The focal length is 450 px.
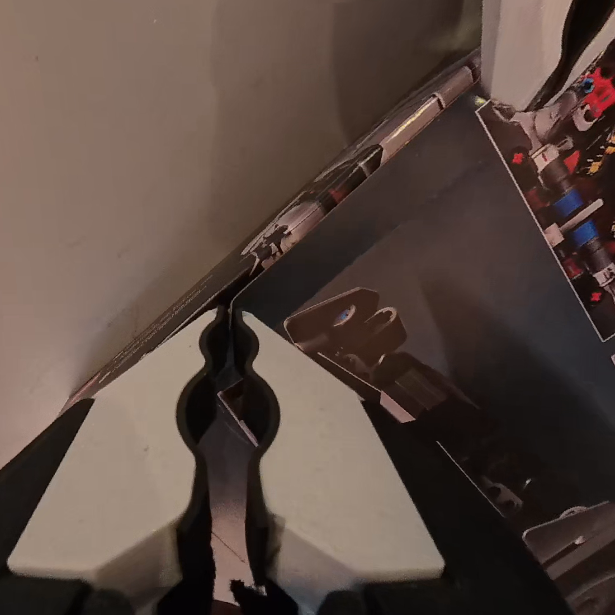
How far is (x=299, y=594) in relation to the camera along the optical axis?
0.068 m

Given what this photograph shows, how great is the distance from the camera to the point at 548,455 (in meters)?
0.192

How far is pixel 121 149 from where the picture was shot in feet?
0.625

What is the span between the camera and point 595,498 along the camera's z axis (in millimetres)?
203

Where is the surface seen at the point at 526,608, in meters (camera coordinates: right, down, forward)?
(0.028, 0.040, 0.061)

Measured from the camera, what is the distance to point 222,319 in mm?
123

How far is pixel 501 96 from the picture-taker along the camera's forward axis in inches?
6.08

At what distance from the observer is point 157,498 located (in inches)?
2.63

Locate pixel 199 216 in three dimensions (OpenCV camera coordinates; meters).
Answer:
(-0.051, -0.040, 0.204)

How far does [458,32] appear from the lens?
22.0 cm

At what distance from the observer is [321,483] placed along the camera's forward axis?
0.244 feet

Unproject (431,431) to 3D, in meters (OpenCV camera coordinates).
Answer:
(0.045, 0.048, 0.177)
